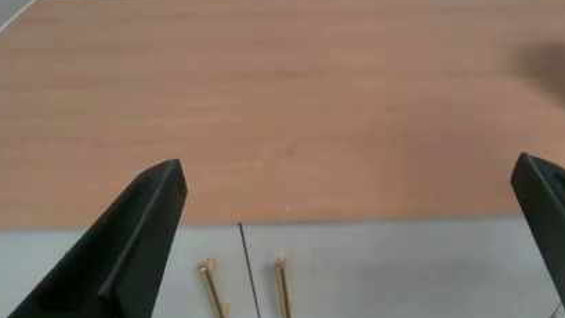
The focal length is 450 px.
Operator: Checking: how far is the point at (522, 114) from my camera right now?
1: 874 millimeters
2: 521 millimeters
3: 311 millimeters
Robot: 2
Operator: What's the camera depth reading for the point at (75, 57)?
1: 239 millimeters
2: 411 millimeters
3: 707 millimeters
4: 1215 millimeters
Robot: 3
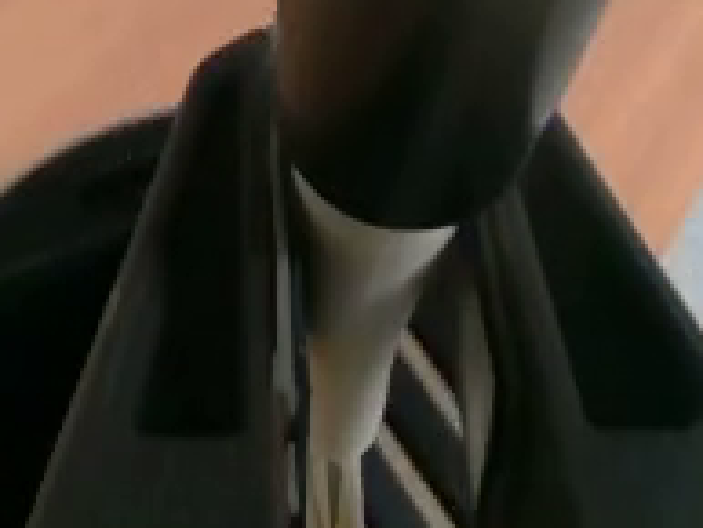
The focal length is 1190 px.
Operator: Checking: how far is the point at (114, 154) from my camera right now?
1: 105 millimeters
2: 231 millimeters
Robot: 2
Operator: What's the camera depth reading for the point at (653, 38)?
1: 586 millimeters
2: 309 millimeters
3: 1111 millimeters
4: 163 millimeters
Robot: 1
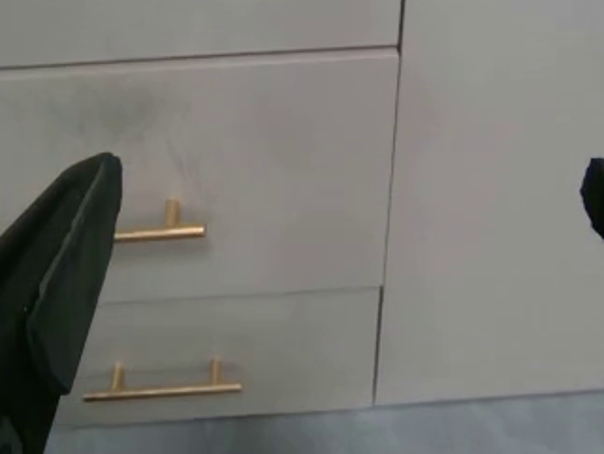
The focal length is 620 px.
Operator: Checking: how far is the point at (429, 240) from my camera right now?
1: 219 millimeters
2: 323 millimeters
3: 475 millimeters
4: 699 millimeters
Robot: 3
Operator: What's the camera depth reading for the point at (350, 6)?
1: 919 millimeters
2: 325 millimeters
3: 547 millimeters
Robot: 2
